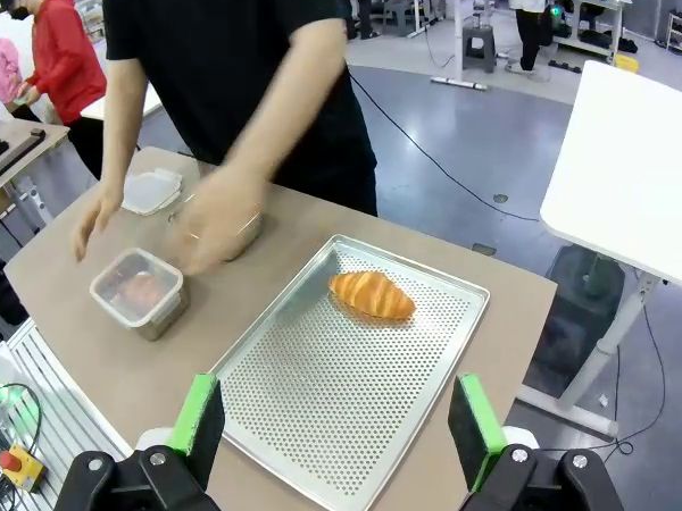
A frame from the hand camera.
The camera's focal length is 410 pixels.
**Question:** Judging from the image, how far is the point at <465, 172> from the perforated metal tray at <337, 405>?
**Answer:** Around 2066 millimeters.

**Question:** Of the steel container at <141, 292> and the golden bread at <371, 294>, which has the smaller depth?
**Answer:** The golden bread.

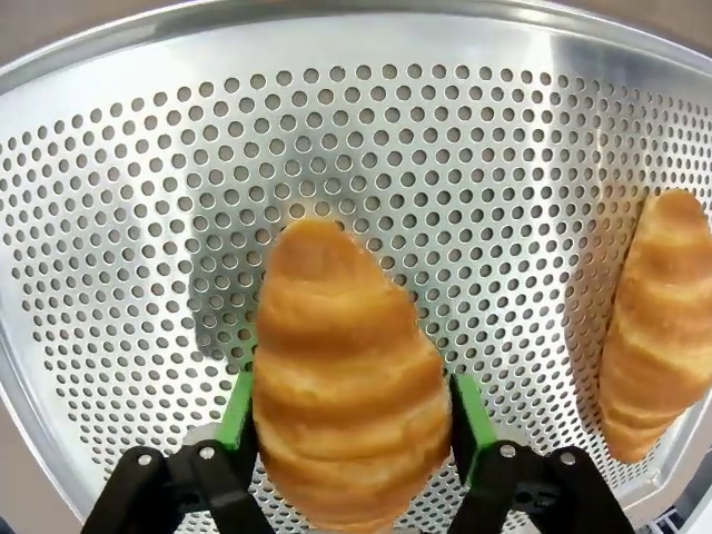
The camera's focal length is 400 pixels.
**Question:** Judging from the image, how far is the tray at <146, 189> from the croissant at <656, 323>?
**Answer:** Around 192 millimeters.

